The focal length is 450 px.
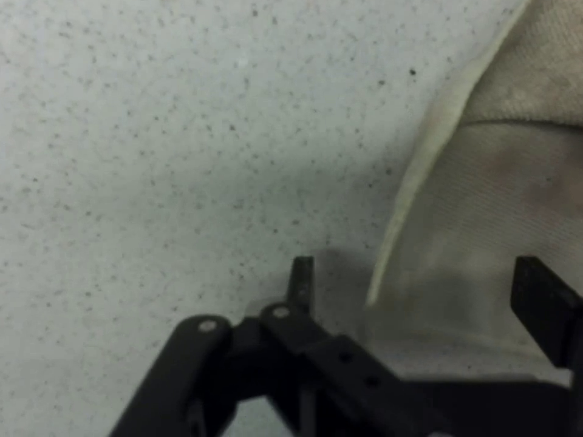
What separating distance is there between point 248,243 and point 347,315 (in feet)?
0.196

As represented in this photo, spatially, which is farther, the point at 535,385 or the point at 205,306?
the point at 205,306

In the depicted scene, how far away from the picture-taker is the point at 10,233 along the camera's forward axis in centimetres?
17.9

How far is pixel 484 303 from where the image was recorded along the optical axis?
20.9cm

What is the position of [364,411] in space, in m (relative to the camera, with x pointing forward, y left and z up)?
(0.078, -0.013, -0.034)

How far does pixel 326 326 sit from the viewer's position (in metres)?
0.210

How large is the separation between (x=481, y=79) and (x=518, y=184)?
0.049 m

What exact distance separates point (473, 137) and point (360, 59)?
54mm

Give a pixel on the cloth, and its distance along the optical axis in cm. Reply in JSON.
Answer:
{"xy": [581, 188], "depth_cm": 18.7}

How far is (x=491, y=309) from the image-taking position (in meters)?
0.211

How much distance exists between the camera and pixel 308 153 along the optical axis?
0.173 m

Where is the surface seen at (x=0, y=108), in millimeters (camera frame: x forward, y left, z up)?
(159, 97, 37)

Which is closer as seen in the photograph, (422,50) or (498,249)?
(422,50)

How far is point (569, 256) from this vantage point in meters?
0.202

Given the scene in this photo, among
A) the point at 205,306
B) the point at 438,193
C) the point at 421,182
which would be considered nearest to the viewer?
the point at 421,182

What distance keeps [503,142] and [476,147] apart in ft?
0.039

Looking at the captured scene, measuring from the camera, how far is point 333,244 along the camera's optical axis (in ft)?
0.630

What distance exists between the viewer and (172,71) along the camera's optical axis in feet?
0.515
